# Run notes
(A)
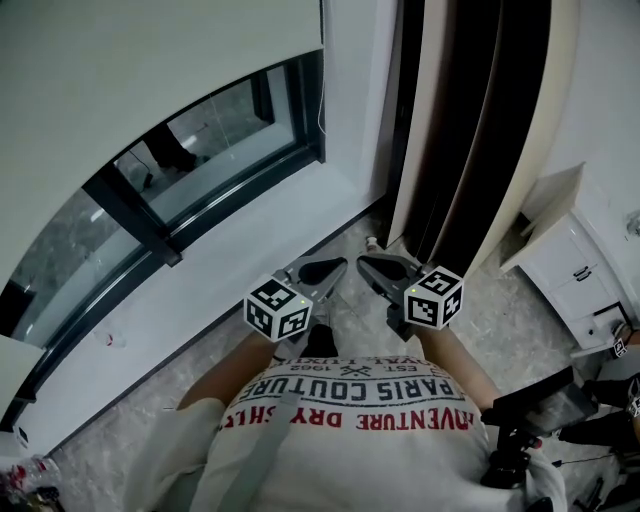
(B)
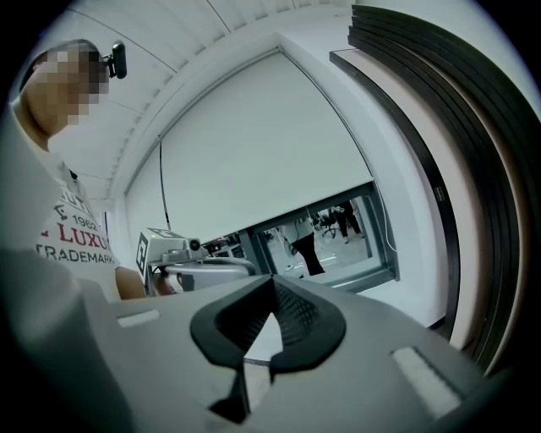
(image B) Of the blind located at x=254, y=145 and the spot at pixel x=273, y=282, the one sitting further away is the blind located at x=254, y=145.
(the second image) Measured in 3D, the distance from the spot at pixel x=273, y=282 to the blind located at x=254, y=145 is ninety-seven centimetres.
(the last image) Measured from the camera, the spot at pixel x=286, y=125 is eighty centimetres away.
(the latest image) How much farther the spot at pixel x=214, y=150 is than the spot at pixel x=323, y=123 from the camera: twenty-five centimetres.
